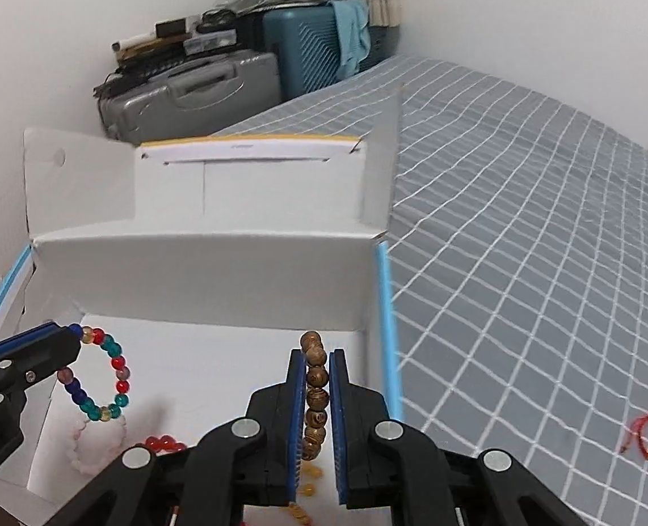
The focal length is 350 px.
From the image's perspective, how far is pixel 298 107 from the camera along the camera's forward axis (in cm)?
79.9

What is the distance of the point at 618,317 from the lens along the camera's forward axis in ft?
1.100

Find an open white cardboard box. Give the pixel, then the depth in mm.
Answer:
[210,252], 260 mm

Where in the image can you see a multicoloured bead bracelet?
[102,382]

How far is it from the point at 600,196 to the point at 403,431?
745 mm

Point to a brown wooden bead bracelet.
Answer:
(314,406)

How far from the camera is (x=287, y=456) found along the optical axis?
0.221ft

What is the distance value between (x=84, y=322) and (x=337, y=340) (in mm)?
289

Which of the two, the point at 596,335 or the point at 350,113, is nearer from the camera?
the point at 596,335

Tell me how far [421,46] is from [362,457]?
1274 millimetres

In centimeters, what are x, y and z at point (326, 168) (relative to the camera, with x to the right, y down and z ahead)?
(0.4, -12.7, 46.0)

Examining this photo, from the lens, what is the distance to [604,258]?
419 millimetres

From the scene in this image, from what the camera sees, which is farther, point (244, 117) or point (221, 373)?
point (244, 117)

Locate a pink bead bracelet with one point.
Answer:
(96, 444)

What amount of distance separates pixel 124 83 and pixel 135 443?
760 millimetres

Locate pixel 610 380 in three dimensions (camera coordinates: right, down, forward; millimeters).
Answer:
(318, 125, 272)

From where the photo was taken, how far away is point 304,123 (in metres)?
0.733

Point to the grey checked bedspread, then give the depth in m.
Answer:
[566,246], 0.438 m

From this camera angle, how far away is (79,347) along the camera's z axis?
0.137m

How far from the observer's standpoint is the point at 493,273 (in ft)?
1.286

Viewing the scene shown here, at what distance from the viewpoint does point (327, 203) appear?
46.5cm

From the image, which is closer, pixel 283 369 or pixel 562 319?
pixel 283 369
